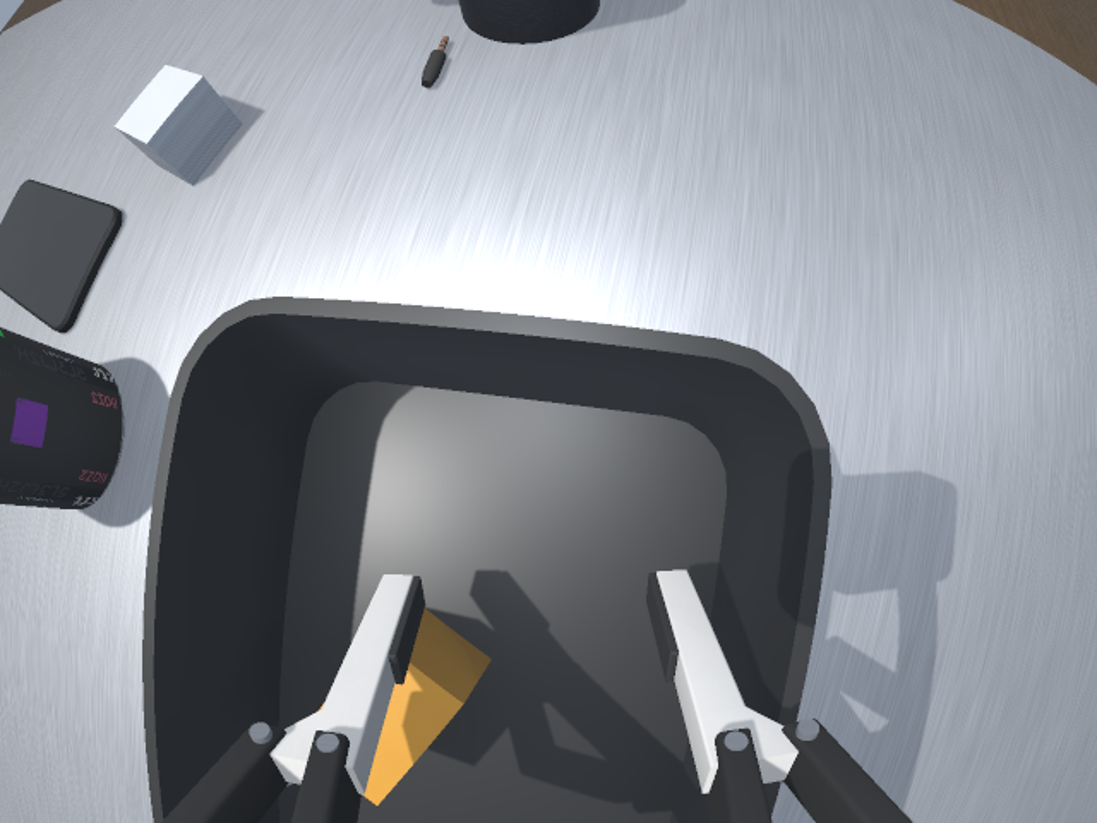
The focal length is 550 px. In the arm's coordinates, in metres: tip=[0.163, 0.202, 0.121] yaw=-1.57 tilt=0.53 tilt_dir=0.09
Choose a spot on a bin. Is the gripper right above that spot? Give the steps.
Bin: pixel (499, 539)
Where the gripper would land: (543, 574)
Gap right in the image ≈ -0.015 m
Gap up in the image ≈ 0.013 m
Image right, in the arm's axes = (cos(yaw), sin(yaw)) = (cos(-1.57), sin(-1.57)) = (0.001, -1.000)
Image up, in the arm's axes = (-sin(yaw), cos(yaw)) = (1.000, 0.001)
Move = gap right × image right + gap up × image up = -0.015 × (0.001, -1.000) + 0.013 × (1.000, 0.001) = (0.013, 0.015) m
Goal = tip + move = (0.163, 0.202) + (0.013, 0.015) = (0.176, 0.217) m
Length of the move = √(0.013² + 0.015²) = 0.01985 m
Lined up (within 0.02 m)? 0.01985 < 0.02, so yes
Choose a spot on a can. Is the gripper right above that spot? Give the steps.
Can: pixel (55, 426)
Where the gripper would land: (543, 574)
Gap right in the image ≈ -0.194 m
Gap up in the image ≈ 0.050 m
Image right, in the arm's axes = (cos(yaw), sin(yaw)) = (cos(-1.57), sin(-1.57)) = (0.001, -1.000)
Image up, in the arm's axes = (-sin(yaw), cos(yaw)) = (1.000, 0.001)
Move = gap right × image right + gap up × image up = -0.194 × (0.001, -1.000) + 0.050 × (1.000, 0.001) = (0.050, 0.194) m
Goal = tip + move = (0.163, 0.202) + (0.050, 0.194) = (0.213, 0.396) m
Length of the move = √(0.050² + 0.194²) = 0.200 m
Lined up (within 0.02 m)? 0.200 ≥ 0.02, so no
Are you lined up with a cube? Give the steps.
Cube: pixel (179, 122)
Where the gripper would land: (543, 574)
Gap right in the image ≈ -0.169 m
Gap up in the image ≈ 0.197 m
Image right, in the arm's axes = (cos(yaw), sin(yaw)) = (cos(-1.57), sin(-1.57)) = (0.001, -1.000)
Image up, in the arm's axes = (-sin(yaw), cos(yaw)) = (1.000, 0.001)
Move = gap right × image right + gap up × image up = -0.169 × (0.001, -1.000) + 0.197 × (1.000, 0.001) = (0.197, 0.169) m
Goal = tip + move = (0.163, 0.202) + (0.197, 0.169) = (0.360, 0.371) m
Length of the move = √(0.197² + 0.169²) = 0.260 m
Lined up (within 0.02 m)? 0.260 ≥ 0.02, so no
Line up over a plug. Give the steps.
Plug: pixel (434, 64)
Where the gripper would land: (543, 574)
Gap right in the image ≈ -0.047 m
Gap up in the image ≈ 0.224 m
Image right, in the arm's axes = (cos(yaw), sin(yaw)) = (cos(-1.57), sin(-1.57)) = (0.001, -1.000)
Image up, in the arm's axes = (-sin(yaw), cos(yaw)) = (1.000, 0.001)
Move = gap right × image right + gap up × image up = -0.047 × (0.001, -1.000) + 0.224 × (1.000, 0.001) = (0.224, 0.047) m
Goal = tip + move = (0.163, 0.202) + (0.224, 0.047) = (0.387, 0.249) m
Length of the move = √(0.224² + 0.047²) = 0.229 m
Lined up before moving (within 0.02 m)? 0.229 ≥ 0.02, so no
